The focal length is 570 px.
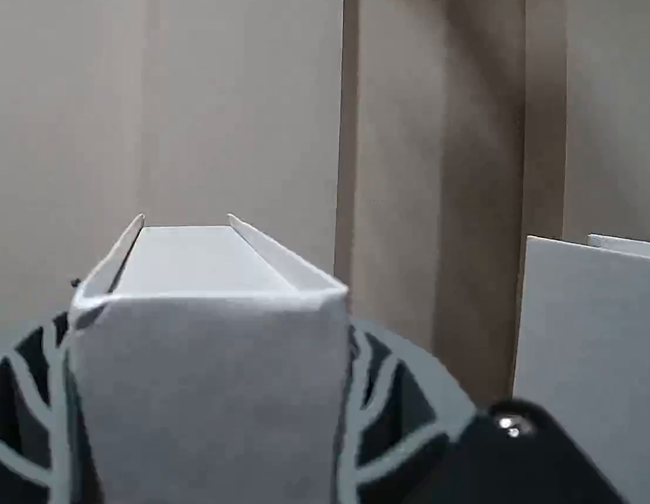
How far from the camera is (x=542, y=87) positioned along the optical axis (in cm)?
189.8

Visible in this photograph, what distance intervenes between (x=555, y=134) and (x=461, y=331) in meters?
0.706

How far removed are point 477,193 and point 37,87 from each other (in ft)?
4.640

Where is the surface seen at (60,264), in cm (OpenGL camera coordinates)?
(-69.0, -5.2, -144.5)

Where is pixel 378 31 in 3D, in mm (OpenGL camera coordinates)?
(187, 667, -1728)

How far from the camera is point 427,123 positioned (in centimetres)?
184.8

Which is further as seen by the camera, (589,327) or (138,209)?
(138,209)

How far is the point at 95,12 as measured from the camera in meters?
1.367

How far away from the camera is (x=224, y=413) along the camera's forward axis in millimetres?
97

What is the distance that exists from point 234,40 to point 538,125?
1094 mm

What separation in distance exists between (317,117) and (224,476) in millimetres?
1431

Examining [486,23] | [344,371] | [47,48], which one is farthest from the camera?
[486,23]

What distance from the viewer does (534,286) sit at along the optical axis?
10.42 inches

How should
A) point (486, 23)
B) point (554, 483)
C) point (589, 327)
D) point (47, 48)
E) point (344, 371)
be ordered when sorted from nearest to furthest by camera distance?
1. point (554, 483)
2. point (344, 371)
3. point (589, 327)
4. point (47, 48)
5. point (486, 23)

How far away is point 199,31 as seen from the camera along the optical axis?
4.307 feet

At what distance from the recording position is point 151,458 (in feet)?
0.312

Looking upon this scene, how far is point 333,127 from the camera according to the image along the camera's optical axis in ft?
4.931

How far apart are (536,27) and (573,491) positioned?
2088 mm

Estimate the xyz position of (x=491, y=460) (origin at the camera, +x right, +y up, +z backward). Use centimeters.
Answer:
(2.2, -2.7, -7.9)

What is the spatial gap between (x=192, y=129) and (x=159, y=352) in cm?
132.2

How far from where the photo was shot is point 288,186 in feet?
4.841

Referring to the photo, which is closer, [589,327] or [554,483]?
[554,483]

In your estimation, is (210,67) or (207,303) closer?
(207,303)
